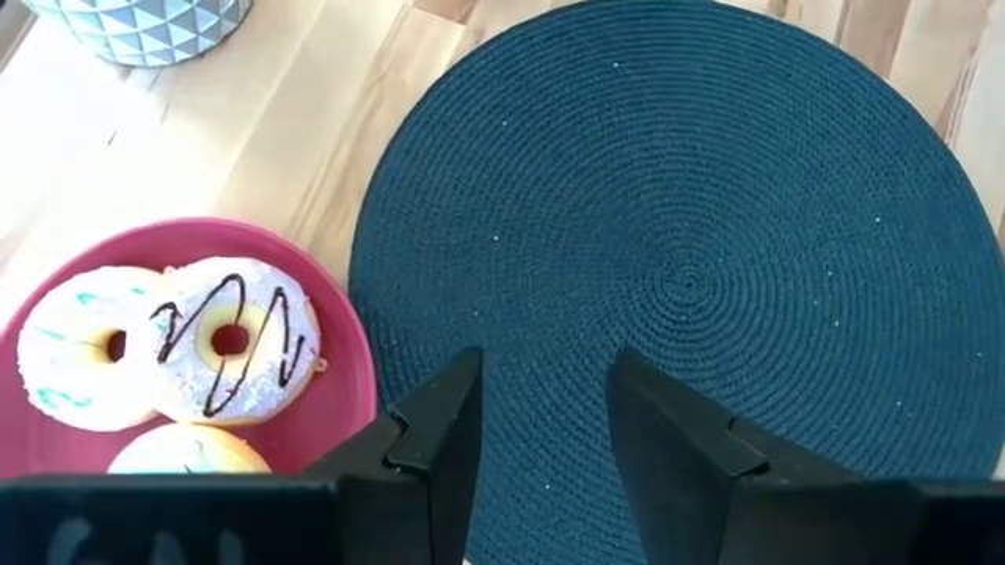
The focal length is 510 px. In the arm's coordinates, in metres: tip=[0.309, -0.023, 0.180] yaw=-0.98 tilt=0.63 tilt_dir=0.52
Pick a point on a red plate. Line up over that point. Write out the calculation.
Red plate: pixel (339, 314)
Spot straight below the gripper: (510, 409)
Gap right in the image ≈ -0.091 m
Gap up in the image ≈ 0.048 m
Image right, in the arm's axes = (cos(yaw), sin(yaw)) = (cos(-0.98), sin(-0.98)) = (0.557, -0.830)
Image up, in the arm's axes = (-sin(yaw), cos(yaw)) = (0.830, 0.557)
Move = gap right × image right + gap up × image up = -0.091 × (0.557, -0.830) + 0.048 × (0.830, 0.557) = (-0.011, 0.102) m
Goal = tip + move = (0.309, -0.023) + (-0.011, 0.102) = (0.298, 0.079) m
Length of the move = √((-0.011)² + 0.102²) = 0.103 m
Lined up to begin with (within 0.02 m)? 0.103 ≥ 0.02, so no
